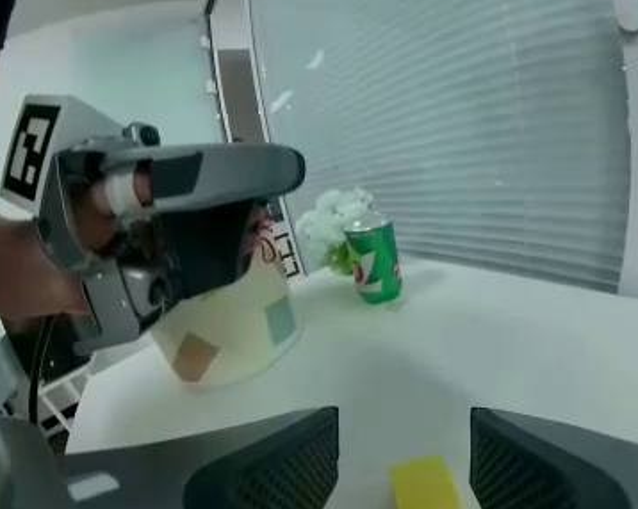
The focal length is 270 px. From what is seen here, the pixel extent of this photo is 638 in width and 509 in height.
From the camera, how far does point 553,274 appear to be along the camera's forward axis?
0.300 meters

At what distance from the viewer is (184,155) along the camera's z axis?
133 mm

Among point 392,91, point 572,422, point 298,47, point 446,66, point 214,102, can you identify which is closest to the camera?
point 572,422

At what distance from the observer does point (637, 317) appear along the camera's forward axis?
0.477 ft

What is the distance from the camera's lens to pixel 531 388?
0.477 feet

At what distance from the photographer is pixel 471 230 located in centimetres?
41.8

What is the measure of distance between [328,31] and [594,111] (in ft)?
2.024

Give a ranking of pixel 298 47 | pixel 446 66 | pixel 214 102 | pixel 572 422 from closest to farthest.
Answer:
pixel 572 422 < pixel 446 66 < pixel 298 47 < pixel 214 102

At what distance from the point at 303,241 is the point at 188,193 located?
0.336 metres

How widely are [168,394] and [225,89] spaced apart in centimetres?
235.2

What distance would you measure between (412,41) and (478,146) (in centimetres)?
23.3

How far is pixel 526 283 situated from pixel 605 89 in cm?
27.5

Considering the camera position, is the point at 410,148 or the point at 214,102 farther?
the point at 214,102

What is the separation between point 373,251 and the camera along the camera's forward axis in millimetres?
330

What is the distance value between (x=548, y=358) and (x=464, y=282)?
0.192 m

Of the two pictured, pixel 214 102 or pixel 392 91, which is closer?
pixel 392 91

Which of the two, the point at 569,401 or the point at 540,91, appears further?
the point at 540,91

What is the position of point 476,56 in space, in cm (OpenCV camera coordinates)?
(20.9, -30.7, 30.8)

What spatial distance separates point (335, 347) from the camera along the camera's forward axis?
0.290 meters

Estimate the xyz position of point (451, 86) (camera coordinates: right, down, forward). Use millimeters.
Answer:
(194, -280, 365)

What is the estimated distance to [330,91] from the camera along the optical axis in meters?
0.648

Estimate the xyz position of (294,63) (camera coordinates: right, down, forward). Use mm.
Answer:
(-103, -568, 752)

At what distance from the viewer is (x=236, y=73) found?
82.30 inches
